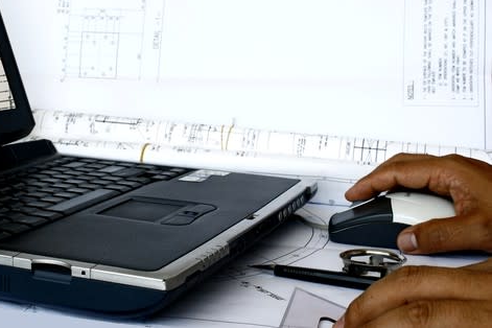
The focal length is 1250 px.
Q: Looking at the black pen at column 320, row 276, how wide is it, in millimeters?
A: Probably around 8mm.
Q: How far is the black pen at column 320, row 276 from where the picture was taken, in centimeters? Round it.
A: 84cm or so.
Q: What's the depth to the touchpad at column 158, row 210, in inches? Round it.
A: It's about 35in away.
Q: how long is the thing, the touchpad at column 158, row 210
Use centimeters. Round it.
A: Looks like 8cm.
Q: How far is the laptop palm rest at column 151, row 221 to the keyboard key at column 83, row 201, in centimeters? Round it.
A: It comes to 7cm.
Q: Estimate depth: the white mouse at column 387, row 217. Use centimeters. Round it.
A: Close to 91cm.
